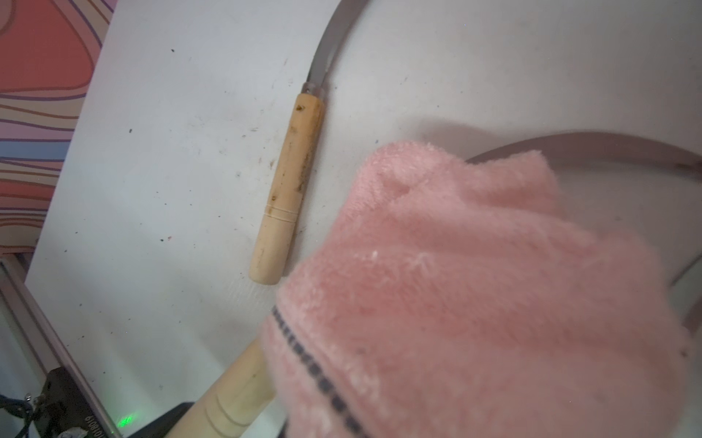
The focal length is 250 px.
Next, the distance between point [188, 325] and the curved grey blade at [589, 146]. about 12.3 inches
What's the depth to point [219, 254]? about 8.5 inches
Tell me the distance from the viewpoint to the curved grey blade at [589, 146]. about 5.1 inches
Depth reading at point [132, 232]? about 10.4 inches
